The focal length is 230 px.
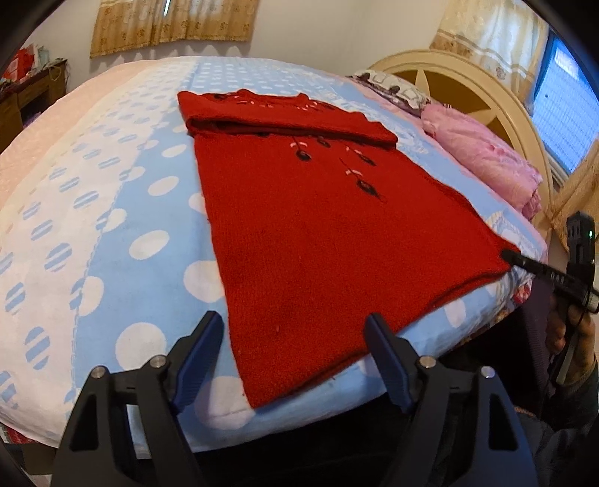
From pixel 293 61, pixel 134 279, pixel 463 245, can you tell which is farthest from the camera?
pixel 293 61

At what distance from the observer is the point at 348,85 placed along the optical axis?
2.813ft

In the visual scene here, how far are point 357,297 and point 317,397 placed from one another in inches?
2.51

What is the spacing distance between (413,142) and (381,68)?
1435 millimetres

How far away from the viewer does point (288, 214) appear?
0.173m

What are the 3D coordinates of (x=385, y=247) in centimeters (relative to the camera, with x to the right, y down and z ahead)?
(7.2, -0.6, 17.0)

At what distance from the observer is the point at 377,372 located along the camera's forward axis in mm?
113

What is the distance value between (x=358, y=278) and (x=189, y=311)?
0.345 ft

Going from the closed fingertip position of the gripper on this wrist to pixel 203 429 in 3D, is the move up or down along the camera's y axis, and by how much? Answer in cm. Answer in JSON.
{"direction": "down", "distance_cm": 4.8}

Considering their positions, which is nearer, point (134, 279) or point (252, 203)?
point (134, 279)

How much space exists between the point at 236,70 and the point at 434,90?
3.953 ft

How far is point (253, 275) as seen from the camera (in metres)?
0.131

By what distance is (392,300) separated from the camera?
0.451 ft

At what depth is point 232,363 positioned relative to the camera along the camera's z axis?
10.3 centimetres

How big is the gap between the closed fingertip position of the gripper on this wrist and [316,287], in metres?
0.022

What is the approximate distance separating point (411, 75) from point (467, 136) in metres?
0.962

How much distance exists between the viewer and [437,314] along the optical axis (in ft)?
0.475

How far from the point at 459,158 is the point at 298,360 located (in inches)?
34.35

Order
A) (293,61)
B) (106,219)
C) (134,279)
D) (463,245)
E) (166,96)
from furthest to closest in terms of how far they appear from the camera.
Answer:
(293,61)
(166,96)
(463,245)
(106,219)
(134,279)

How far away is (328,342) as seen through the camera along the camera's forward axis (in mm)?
111

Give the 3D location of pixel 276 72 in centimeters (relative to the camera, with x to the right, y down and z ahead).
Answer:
(-6.4, -71.9, 68.6)

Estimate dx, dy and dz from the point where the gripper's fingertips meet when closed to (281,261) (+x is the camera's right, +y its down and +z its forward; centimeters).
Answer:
(-0.7, -3.1, 1.0)

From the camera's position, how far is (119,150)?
0.209m

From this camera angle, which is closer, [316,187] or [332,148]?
[316,187]

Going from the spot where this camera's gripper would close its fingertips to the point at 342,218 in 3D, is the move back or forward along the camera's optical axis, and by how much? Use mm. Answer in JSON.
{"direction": "forward", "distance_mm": 54}

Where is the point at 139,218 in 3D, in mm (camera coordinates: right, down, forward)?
(-122, -29, 151)

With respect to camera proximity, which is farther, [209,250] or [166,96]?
[166,96]
